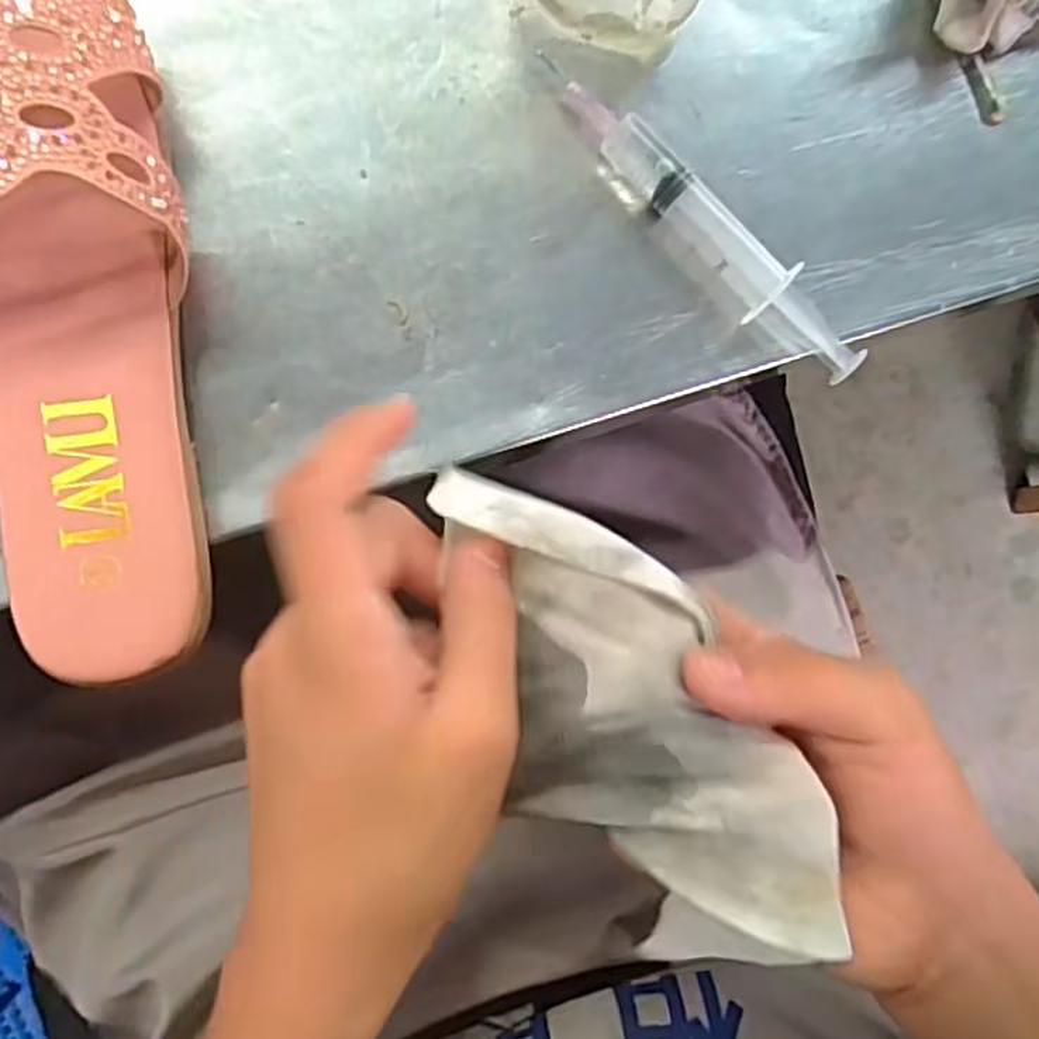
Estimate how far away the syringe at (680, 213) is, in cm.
29.6
